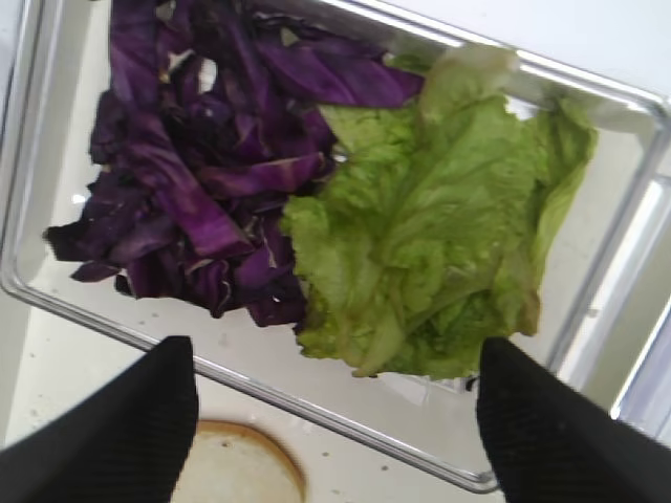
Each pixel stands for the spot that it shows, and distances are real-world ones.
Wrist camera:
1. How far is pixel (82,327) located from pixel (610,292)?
23.3 cm
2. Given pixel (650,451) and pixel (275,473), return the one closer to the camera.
Pixel (650,451)
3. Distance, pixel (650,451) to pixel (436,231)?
10.4 cm
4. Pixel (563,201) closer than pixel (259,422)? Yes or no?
Yes
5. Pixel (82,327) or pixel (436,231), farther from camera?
Pixel (82,327)
